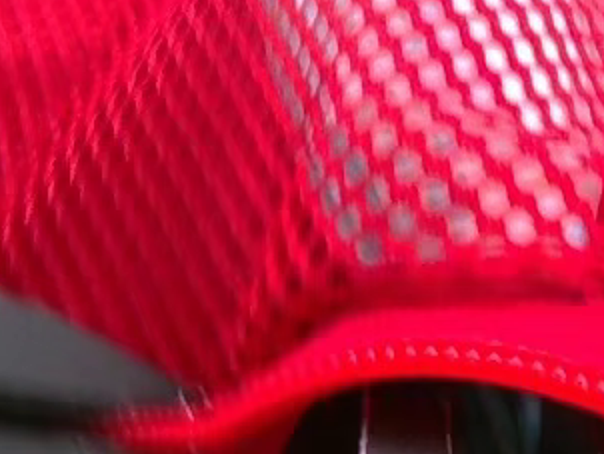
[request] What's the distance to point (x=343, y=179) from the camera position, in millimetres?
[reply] ~85mm.
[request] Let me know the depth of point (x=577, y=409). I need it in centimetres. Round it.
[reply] ~6cm.
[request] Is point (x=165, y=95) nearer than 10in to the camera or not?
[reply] Yes.
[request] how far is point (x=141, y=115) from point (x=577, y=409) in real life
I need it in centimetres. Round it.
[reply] ~8cm.
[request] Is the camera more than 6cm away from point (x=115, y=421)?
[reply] Yes.
